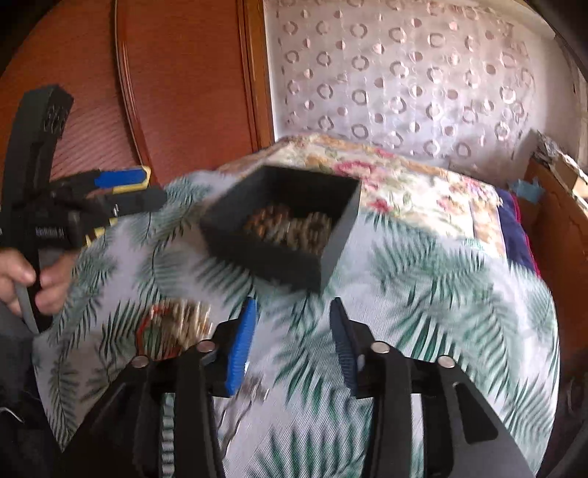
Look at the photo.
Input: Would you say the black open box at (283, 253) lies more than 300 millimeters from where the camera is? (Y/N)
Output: N
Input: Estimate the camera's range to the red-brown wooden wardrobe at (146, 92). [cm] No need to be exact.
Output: 59 centimeters
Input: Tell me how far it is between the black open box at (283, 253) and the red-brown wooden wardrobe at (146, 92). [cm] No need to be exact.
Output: 94 centimeters
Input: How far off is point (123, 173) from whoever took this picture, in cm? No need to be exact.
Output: 18 centimeters
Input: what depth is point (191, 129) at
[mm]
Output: 874 millimeters
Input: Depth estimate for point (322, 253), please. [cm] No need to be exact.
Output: 16 centimeters
